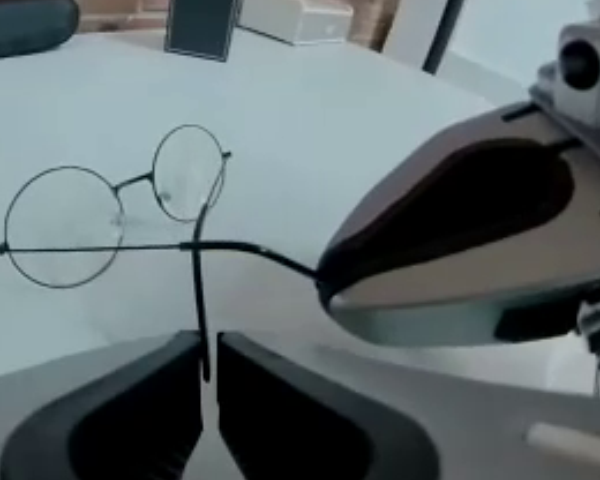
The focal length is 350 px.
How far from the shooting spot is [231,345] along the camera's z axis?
0.10 meters

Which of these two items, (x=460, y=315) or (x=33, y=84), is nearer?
(x=460, y=315)

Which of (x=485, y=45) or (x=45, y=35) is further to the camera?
(x=485, y=45)

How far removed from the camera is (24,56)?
0.889 ft

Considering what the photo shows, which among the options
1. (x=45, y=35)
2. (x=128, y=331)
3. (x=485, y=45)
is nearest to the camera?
(x=128, y=331)

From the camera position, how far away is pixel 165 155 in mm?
234

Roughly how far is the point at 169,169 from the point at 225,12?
26.8cm

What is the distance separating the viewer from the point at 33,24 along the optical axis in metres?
0.25

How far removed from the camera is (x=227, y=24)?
37.2 centimetres

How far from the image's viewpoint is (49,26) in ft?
0.88

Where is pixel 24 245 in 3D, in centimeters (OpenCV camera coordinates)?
(-13.7, 0.9, 14.3)

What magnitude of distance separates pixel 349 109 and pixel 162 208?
0.30m

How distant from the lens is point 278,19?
569 mm

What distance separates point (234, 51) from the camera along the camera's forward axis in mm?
463

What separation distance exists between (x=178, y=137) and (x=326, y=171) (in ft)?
0.41

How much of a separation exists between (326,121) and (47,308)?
31.8cm

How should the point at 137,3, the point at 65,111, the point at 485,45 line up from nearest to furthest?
the point at 65,111
the point at 137,3
the point at 485,45

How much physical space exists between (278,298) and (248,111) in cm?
21.3

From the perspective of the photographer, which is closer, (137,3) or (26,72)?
(26,72)

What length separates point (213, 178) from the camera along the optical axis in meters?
0.23

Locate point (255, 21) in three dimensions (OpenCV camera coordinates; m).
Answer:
(-0.072, -0.423, 0.593)

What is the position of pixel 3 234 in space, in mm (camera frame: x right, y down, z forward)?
(-151, 4, 141)

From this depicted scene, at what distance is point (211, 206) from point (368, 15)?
1256 mm
